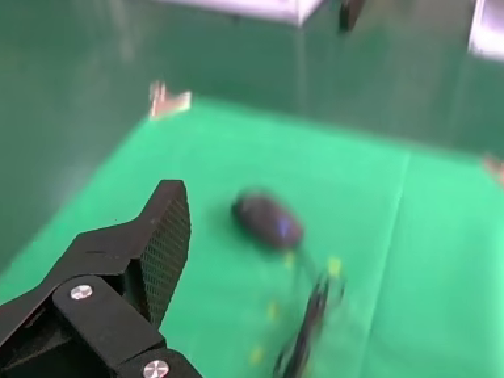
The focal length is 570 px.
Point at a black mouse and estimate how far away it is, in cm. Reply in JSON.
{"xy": [268, 218], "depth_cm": 64.8}
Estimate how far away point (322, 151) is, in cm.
78.1
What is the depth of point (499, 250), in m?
0.674
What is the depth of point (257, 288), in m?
0.614
